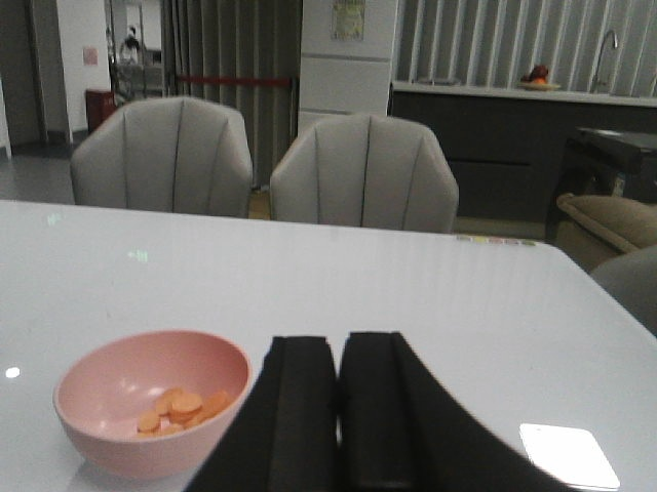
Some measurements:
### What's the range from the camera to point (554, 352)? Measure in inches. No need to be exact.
21 in

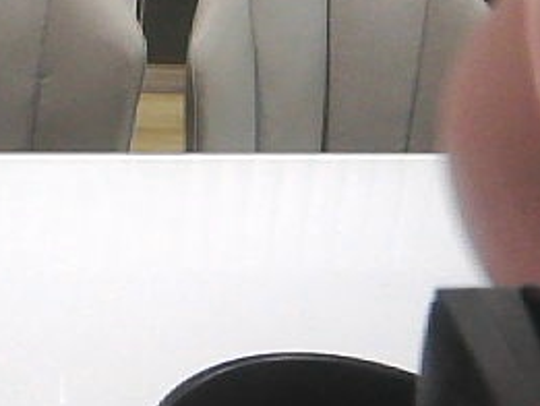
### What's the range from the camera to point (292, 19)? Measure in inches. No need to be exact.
55 in

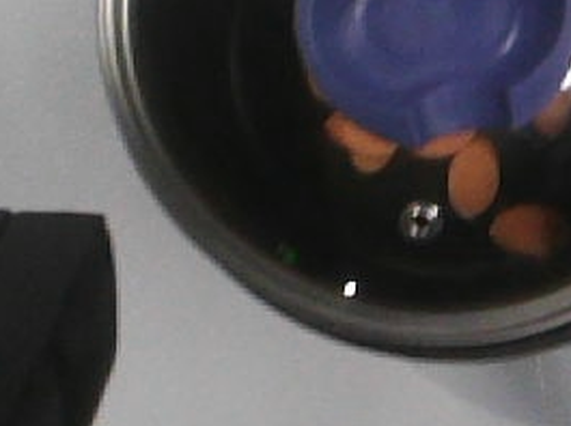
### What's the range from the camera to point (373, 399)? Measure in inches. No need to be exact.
15 in

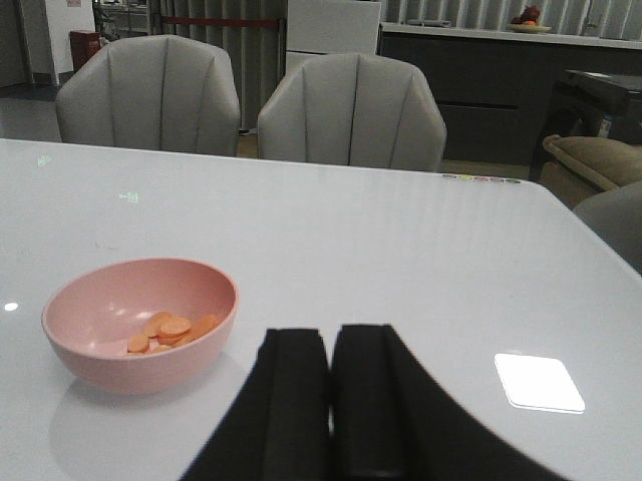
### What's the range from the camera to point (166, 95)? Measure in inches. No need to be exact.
54 in

